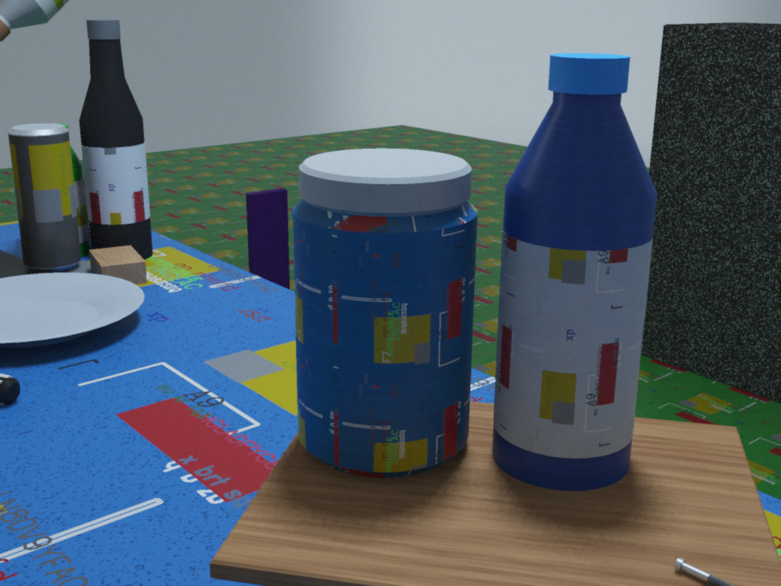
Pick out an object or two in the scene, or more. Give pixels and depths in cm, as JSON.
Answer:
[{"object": "jar", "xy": [384, 308], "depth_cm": 35.6}, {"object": "block", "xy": [119, 264], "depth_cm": 83.9}]

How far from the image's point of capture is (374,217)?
1.147ft

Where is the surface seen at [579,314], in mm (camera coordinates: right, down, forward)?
(72, 8, 353)

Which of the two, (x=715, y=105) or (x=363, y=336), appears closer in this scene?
(x=363, y=336)

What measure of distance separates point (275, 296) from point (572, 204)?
51.2 centimetres

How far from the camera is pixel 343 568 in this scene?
325 mm

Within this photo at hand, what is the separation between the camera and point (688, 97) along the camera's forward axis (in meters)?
2.353

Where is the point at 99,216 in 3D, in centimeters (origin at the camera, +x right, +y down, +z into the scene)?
(-28.4, -7.5, 90.1)

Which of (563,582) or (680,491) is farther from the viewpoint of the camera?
(680,491)

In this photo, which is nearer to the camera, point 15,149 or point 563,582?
point 563,582

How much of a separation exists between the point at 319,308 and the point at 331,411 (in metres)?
0.044

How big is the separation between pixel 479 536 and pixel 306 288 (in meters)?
0.118

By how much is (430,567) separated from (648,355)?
94.13 inches

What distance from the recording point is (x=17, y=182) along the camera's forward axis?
0.850 metres

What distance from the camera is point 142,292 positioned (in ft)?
2.509

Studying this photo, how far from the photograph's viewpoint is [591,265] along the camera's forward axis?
1.137ft

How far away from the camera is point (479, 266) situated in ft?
11.329

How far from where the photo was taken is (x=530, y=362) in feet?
1.202
